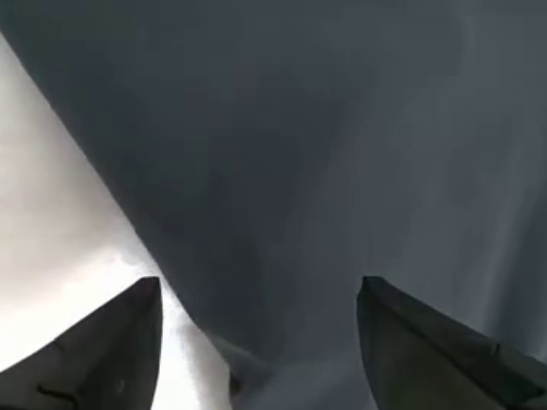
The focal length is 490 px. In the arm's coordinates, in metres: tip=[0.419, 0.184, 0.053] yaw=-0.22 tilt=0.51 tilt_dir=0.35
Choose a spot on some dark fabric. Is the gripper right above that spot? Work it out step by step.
Dark fabric: pixel (354, 110)
Going straight down, the gripper lands at: (184, 267)
Offset right in the picture: about 0.054 m
Offset up in the picture: about 0.048 m
Picture right, in the arm's axes = (cos(yaw), sin(yaw)) = (cos(-0.22), sin(-0.22)) = (0.976, -0.218)
Picture up, in the arm's axes = (-sin(yaw), cos(yaw)) = (0.218, 0.976)
Move = offset right * picture right + offset up * picture up = 0.054 * (0.976, -0.218) + 0.048 * (0.218, 0.976) = (0.063, 0.035) m
New position = tip + move = (0.419, 0.184) + (0.063, 0.035) = (0.482, 0.219) m
Distance to move = sqrt(0.063^2 + 0.035^2) = 0.072 m
Lined up (within 0.02 m)? 0.072 >= 0.02, so no
